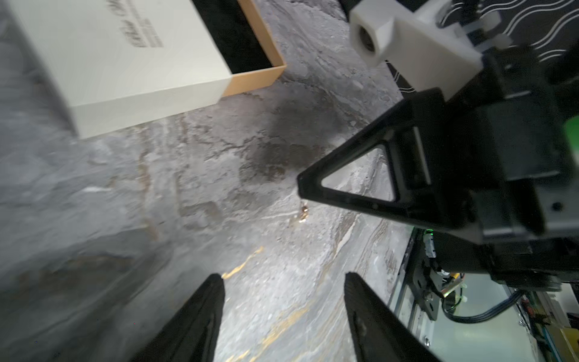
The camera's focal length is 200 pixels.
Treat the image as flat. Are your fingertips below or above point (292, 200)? below
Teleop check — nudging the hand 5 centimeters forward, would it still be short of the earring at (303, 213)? yes
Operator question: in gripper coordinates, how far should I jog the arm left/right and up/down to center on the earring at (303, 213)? 0.7 inches right and 1.4 inches down
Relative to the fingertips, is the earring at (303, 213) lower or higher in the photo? higher
